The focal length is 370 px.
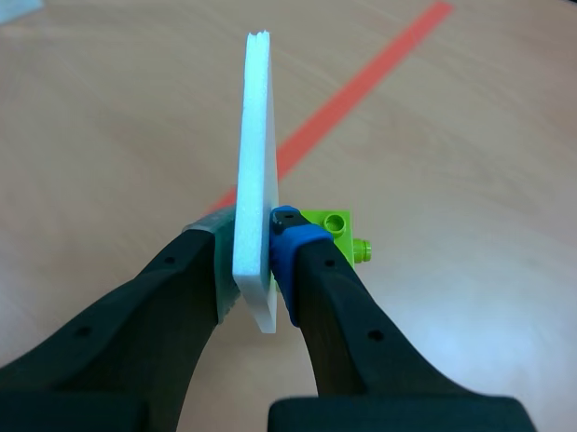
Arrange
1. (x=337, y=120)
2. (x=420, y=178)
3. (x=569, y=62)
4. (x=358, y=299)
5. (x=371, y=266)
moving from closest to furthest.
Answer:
(x=358, y=299) < (x=371, y=266) < (x=420, y=178) < (x=337, y=120) < (x=569, y=62)

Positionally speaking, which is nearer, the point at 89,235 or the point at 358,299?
the point at 358,299

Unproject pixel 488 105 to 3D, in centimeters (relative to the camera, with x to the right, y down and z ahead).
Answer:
(17.6, -9.7, 31.3)

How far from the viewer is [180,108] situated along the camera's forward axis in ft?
0.977

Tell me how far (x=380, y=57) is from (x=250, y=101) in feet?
0.927

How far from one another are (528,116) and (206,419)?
0.336 meters

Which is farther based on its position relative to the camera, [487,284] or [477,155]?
[477,155]

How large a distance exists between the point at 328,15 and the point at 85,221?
0.306 metres

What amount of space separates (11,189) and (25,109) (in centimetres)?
8.0

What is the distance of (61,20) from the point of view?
0.355 metres

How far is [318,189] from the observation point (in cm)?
26.1

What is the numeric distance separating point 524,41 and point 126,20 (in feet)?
1.328

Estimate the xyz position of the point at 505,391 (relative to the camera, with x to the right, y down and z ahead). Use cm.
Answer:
(11.9, 9.6, 19.6)

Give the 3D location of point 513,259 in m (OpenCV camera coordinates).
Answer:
(0.150, 0.029, 0.238)

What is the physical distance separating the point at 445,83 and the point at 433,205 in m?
0.138

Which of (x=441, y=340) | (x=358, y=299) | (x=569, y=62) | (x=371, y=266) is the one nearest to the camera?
(x=358, y=299)

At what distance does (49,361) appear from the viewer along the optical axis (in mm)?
58

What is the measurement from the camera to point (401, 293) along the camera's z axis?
224mm

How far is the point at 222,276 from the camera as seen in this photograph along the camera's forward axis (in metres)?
0.111

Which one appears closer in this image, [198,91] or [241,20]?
[198,91]

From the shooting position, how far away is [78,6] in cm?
36.9

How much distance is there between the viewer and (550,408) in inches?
7.61

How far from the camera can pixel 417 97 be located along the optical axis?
31.5cm
